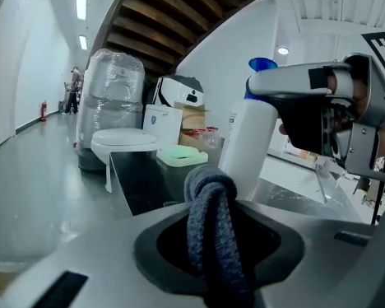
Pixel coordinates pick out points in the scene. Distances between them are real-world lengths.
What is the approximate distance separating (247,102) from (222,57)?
5.580ft

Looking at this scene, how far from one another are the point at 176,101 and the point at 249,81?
1.237 m

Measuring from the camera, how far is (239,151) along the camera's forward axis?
116 mm

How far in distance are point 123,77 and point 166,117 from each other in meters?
0.544

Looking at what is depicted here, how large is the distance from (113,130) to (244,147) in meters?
1.050

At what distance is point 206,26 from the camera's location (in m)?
1.215

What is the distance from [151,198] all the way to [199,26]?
2.070 metres

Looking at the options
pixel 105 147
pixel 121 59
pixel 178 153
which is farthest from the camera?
pixel 121 59

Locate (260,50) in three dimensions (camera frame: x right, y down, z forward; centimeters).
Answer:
(69.0, -112.5, 93.3)

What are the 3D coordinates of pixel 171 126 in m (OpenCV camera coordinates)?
(-0.173, -0.221, 0.999)

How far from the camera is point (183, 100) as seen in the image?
1.279 m

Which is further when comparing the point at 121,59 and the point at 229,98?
the point at 229,98

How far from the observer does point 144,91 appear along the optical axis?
5.399 feet

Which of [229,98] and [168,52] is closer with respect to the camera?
[229,98]

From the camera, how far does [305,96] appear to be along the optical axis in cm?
7.3

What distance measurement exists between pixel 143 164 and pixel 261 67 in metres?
0.263

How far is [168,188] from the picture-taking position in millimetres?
196

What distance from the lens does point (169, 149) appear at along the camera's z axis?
31.6cm

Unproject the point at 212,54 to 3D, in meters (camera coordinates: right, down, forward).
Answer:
(0.228, -1.374, 1.378)

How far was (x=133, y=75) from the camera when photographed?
38.40 inches

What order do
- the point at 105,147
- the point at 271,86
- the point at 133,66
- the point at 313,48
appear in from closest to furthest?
1. the point at 271,86
2. the point at 105,147
3. the point at 133,66
4. the point at 313,48

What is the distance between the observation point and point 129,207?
0.140m

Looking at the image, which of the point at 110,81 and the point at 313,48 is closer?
the point at 110,81
